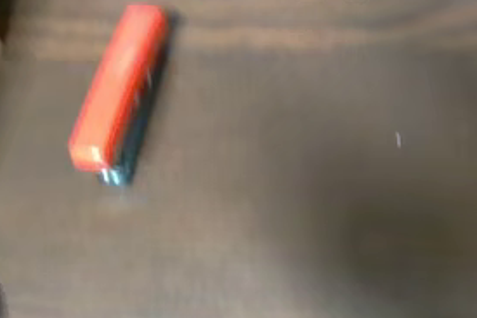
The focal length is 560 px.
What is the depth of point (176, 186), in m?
0.303
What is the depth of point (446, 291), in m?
0.263
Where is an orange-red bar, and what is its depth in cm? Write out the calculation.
Position in the image: (129, 58)
Edges: (93, 78), (137, 95)
Size in the image = √((137 − 93)² + (95 − 78)²) = 47 px
Actual size ≈ 2.4 cm
Depth = focal length × actual size / size in the image = 560 × 2.4 / 47 = 28.6 cm
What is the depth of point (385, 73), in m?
0.314
